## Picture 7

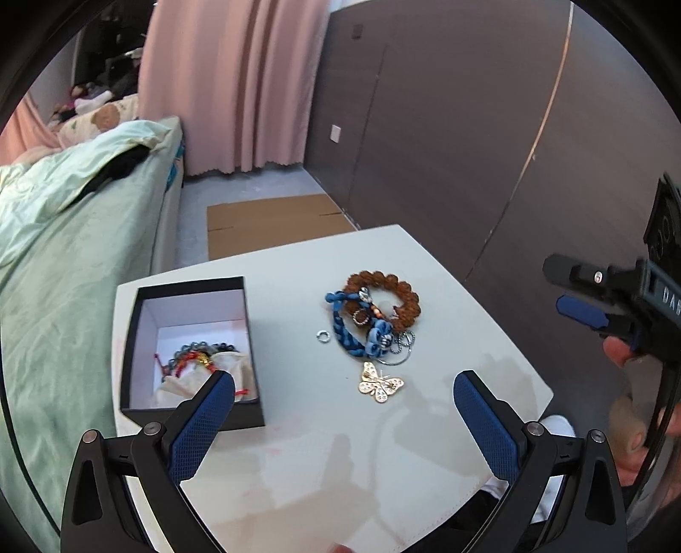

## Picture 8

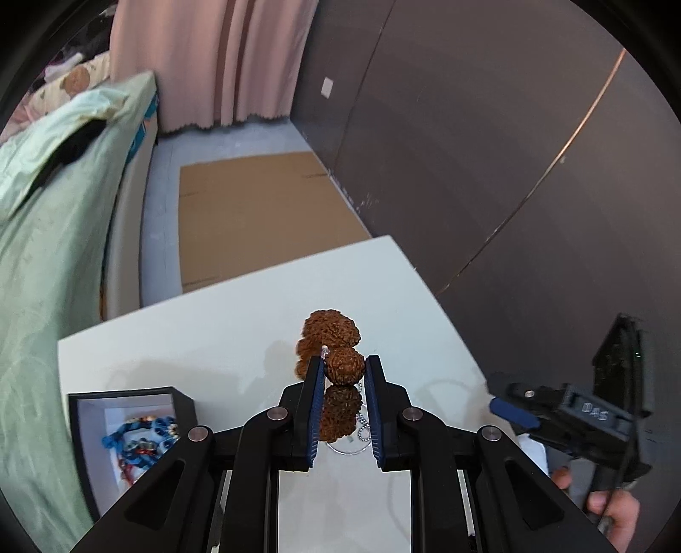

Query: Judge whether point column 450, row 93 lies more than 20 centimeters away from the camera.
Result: Yep
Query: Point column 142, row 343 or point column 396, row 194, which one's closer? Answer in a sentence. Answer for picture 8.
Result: Point column 142, row 343 is closer.
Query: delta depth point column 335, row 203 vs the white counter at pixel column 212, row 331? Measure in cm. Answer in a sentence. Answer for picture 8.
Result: It's 79.9 centimeters farther away.
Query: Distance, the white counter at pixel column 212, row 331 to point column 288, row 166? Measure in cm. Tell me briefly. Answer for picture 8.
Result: approx 108.2 centimeters
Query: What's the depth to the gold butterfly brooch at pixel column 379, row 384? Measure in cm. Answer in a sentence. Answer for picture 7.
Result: The depth is 22.9 centimeters.
